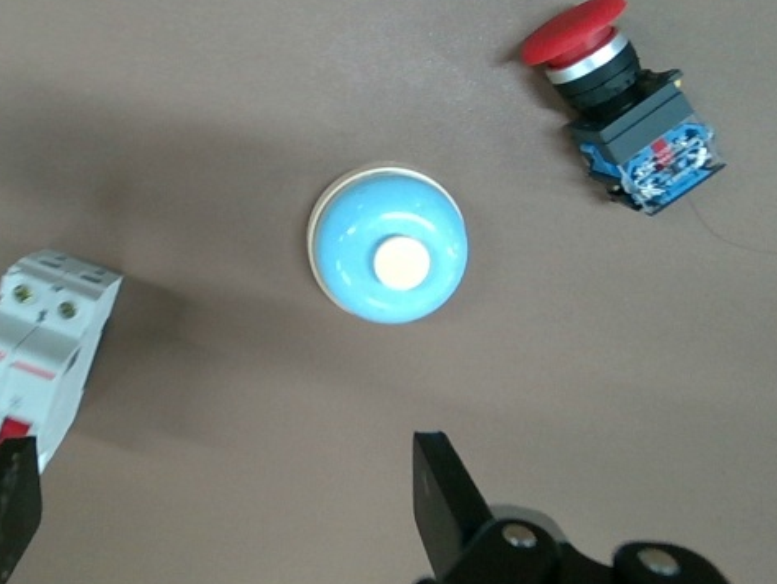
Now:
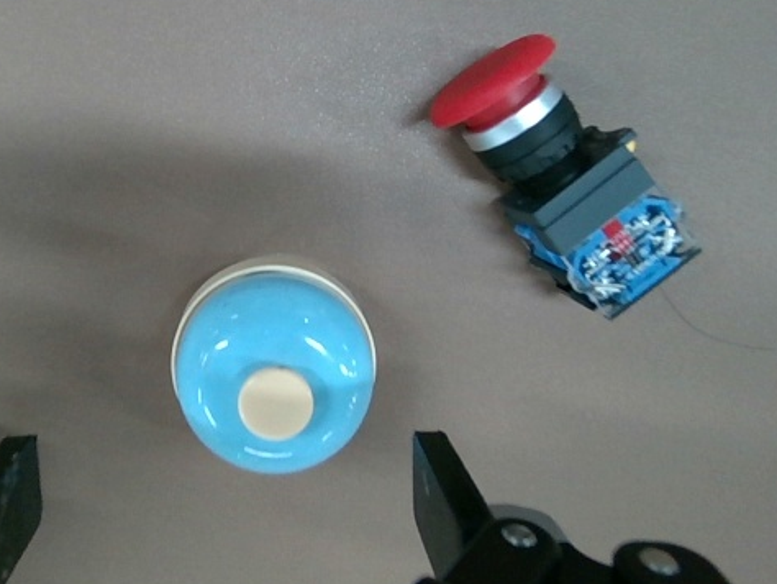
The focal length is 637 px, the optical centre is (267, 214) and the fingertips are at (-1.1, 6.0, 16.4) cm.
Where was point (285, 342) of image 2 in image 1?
[406, 220]
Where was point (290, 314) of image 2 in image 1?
[410, 201]
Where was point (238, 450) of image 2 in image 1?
[365, 302]
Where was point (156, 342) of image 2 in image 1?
[292, 232]
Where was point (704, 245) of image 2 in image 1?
[728, 161]
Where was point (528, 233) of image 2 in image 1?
[592, 149]
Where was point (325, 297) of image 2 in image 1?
[433, 190]
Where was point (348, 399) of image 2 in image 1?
[450, 265]
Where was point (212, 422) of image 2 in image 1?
[347, 282]
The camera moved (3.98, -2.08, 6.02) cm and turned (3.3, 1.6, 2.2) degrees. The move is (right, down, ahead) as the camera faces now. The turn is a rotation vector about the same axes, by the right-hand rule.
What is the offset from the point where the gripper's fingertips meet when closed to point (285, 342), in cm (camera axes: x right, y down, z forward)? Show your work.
In image 1: (406, 220)
Lens distortion: small
Corrected for the turn = (406, 220) rotated by (-3.3, -1.6, -2.2) degrees = (389, 252)
Disparity in x = 389 - 285 = 104 px
Pixels from centre = 389 - 267 = 122 px
Depth = (focal length · move right - pixels from centre · move ahead) / disparity = (637 · 3.98 - 122 · 6.02) / 104 = (2535.26 - 734.44) / 104 = 1800.82 / 104 = 17.3 cm
Right of the camera = (x - centre x) · depth / focal length = (285 - 267) · 17.3 / 637 = 0.5 cm
Down from the camera = (y - centre y) · depth / focal length = (342 - 214) · 17.3 / 637 = 3.5 cm
From the fingertips = (right, down, depth) - fingertips = (0.5, 3.5, 17.3) - (-1.1, 6.0, 16.4) = (1.6, -2.5, 0.9) cm
Between the fingers? no
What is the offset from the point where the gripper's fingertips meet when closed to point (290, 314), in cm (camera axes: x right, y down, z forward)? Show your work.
In image 1: (410, 201)
Lens distortion: small
Corrected for the turn = (410, 201) rotated by (-3.3, -1.6, -2.2) degrees = (392, 233)
Disparity in x = 392 - 290 = 102 px
Pixels from centre = 392 - 267 = 125 px
Depth = (focal length · move right - pixels from centre · move ahead) / disparity = (637 · 3.98 - 125 · 6.02) / 102 = (2535.26 - 752.5) / 102 = 1782.76 / 102 = 17.5 cm
Right of the camera = (x - centre x) · depth / focal length = (290 - 267) · 17.5 / 637 = 0.6 cm
Down from the camera = (y - centre y) · depth / focal length = (314 - 214) · 17.5 / 637 = 2.7 cm
From the fingertips = (right, down, depth) - fingertips = (0.6, 2.7, 17.5) - (-1.1, 6.0, 16.4) = (1.7, -3.3, 1.1) cm
Between the fingers? no
